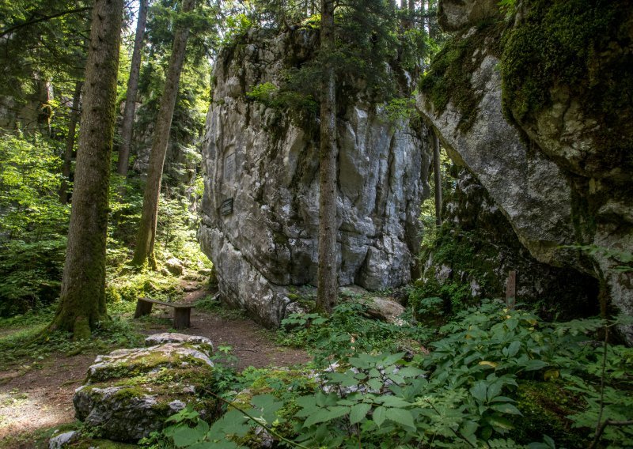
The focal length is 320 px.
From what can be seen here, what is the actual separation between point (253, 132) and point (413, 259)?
263 inches

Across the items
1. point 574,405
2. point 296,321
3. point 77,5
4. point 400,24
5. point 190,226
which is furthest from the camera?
point 190,226

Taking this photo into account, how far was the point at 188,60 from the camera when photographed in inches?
560

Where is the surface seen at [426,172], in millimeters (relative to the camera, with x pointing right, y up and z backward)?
(4049, 1915, -11984)

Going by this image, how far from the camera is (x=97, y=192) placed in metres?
6.62

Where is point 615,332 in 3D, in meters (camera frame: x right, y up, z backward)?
(2.58, -0.93, -2.80)

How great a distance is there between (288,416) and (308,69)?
7.47 metres

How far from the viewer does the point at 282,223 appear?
8766mm

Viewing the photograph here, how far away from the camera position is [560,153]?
2895mm

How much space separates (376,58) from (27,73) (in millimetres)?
9452

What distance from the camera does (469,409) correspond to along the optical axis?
5.82 feet

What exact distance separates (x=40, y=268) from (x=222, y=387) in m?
9.69

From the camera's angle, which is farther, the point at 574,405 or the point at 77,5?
the point at 77,5

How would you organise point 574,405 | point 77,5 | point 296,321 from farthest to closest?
point 77,5
point 296,321
point 574,405

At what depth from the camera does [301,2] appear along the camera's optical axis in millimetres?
8938

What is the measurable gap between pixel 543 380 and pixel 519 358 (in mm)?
186

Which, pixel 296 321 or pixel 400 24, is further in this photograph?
pixel 400 24

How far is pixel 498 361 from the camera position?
85.7 inches

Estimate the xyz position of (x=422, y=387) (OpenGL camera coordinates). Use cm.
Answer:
(63, -97, -193)

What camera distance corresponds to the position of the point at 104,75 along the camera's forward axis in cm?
662

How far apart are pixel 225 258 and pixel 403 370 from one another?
29.7ft

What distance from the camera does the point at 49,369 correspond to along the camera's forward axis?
5242 mm

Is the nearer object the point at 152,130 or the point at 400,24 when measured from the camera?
the point at 400,24
